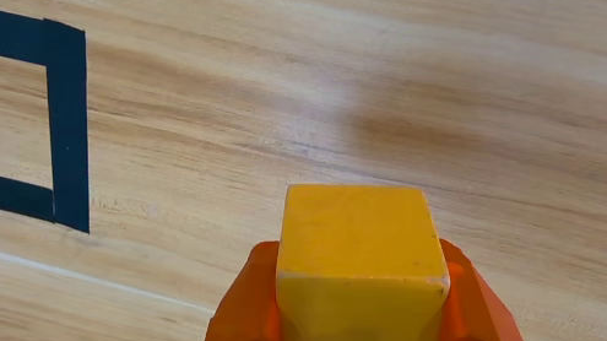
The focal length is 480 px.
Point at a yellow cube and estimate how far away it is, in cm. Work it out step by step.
Location: (362, 271)
Opposite edges: (277, 279), (449, 279)
Apparent span = 449 - 277 = 172 px
Physical span ≈ 4.1 cm
Depth = focal length · physical span / apparent span = 480 · 4.1 / 172 = 11.4 cm
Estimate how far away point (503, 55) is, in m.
0.187
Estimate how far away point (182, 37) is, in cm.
20.3
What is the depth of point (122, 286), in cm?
26.6
